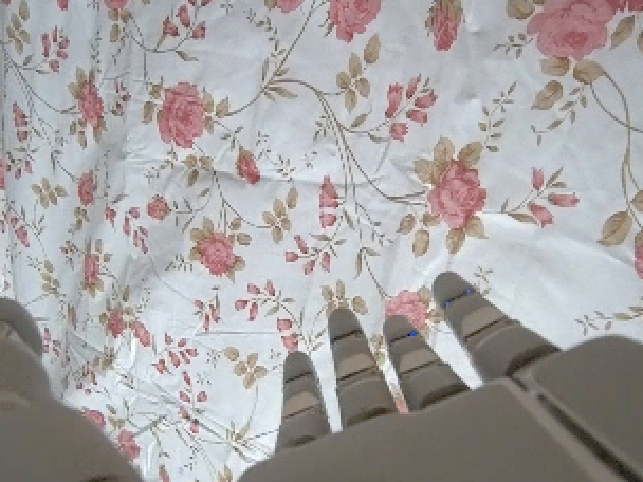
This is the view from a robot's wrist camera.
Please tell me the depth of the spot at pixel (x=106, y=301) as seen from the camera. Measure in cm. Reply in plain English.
The camera sees the spot at pixel (x=106, y=301) at a depth of 78.1 centimetres.
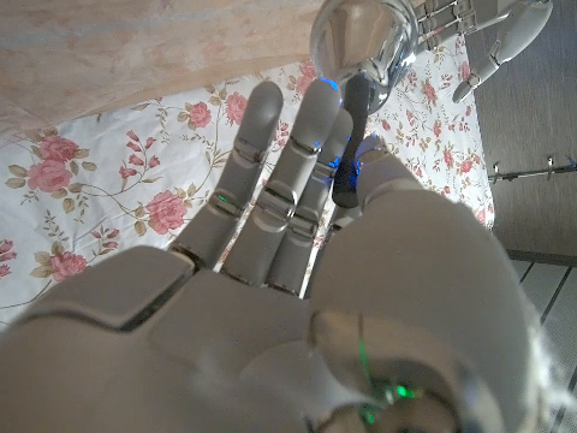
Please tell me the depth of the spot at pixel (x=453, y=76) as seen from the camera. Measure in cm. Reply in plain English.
The camera sees the spot at pixel (x=453, y=76) at a depth of 105.6 centimetres.
